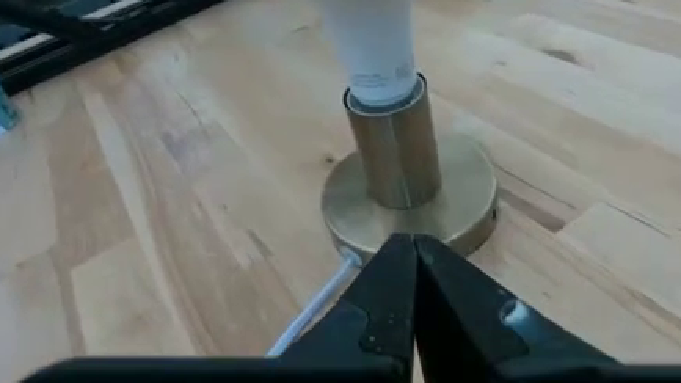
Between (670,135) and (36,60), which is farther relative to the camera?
(36,60)

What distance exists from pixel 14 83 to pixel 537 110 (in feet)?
1.765

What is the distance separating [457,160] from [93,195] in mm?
265

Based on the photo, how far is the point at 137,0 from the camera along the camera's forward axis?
631 millimetres

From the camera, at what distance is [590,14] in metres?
0.396

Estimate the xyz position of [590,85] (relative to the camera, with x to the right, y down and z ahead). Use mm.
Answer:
(167, -71, 328)

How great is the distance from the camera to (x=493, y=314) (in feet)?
0.229

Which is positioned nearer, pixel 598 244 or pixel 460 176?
pixel 598 244

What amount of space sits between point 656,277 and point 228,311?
204 millimetres

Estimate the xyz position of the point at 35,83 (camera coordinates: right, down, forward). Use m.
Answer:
(-0.335, -0.119, 0.568)

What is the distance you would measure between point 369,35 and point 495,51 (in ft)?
0.743

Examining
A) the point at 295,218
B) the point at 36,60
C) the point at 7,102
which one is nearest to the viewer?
the point at 295,218

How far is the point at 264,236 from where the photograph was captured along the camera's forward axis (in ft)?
0.995

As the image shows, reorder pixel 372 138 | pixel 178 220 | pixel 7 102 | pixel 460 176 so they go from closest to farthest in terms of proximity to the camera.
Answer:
pixel 372 138 < pixel 460 176 < pixel 178 220 < pixel 7 102

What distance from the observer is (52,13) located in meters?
0.551

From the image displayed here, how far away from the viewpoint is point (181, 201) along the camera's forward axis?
0.348m

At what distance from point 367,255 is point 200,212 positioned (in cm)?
13.2

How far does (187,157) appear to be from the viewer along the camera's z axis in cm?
38.5

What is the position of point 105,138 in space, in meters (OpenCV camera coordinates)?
(-0.198, -0.045, 0.439)

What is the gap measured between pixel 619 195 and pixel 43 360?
1.025ft

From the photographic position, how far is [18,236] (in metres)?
0.366

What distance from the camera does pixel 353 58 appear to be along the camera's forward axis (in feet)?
0.690

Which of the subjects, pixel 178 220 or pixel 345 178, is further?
pixel 178 220
